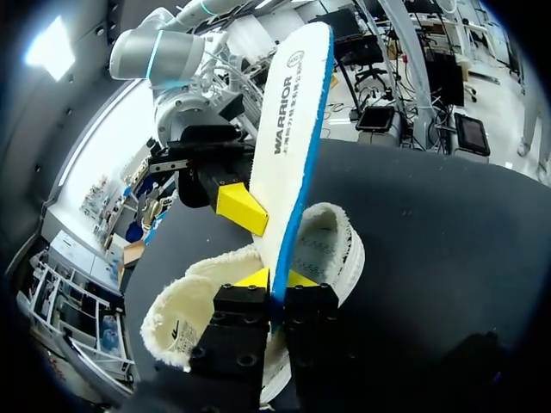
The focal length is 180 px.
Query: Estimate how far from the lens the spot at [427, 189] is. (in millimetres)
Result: approximately 149 mm
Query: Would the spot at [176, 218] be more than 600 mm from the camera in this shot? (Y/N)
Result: N
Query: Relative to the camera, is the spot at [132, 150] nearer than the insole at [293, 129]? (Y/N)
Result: N
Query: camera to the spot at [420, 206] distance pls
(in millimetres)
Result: approximately 147 mm
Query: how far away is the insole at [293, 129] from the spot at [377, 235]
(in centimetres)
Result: approximately 13.3 cm
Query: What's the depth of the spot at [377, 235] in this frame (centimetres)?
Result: approximately 16.1 cm
